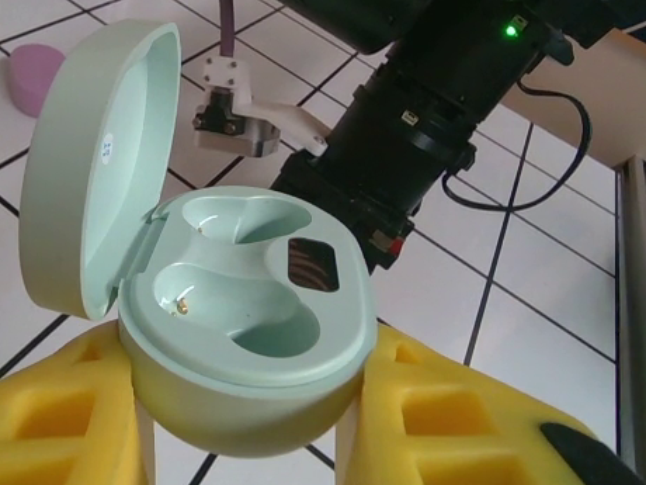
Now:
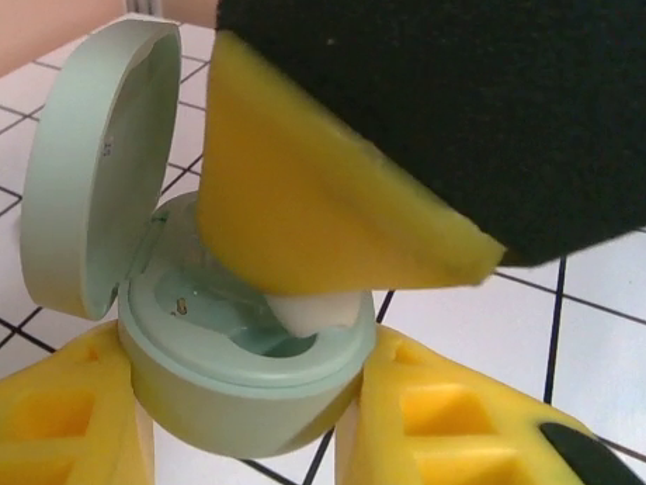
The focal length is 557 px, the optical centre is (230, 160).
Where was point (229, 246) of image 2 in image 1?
moved
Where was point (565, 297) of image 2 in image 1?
[494, 284]
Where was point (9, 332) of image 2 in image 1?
out of view
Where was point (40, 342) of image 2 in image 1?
[4, 201]
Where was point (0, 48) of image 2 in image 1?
out of view
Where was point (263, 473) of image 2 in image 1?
hidden
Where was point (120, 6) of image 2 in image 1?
out of view
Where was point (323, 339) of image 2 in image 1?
moved
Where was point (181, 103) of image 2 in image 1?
out of view
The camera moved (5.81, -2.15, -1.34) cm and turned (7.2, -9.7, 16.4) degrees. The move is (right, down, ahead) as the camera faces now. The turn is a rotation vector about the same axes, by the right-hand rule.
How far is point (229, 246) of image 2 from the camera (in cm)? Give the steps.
In image 1: it moved, so can't triangulate
Estimated depth ≈ 7.5 cm
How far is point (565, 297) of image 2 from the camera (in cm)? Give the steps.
In image 1: (494, 284)
Lens distortion: small
Without the rotation = (494, 284) rotated by (-7.2, 9.7, -16.4) degrees = (670, 270)
Disparity in x = 670 − 565 = 105 px
Pixels from centre = 670 − 230 = 440 px
Depth = (focal length × move right − pixels from centre × move ahead) ÷ disparity = (557 × 5.81 − 440 × (-1.34)) ÷ 105 = (3236.17 − (-589.6)) ÷ 105 = 3825.77 ÷ 105 = 36.4 cm
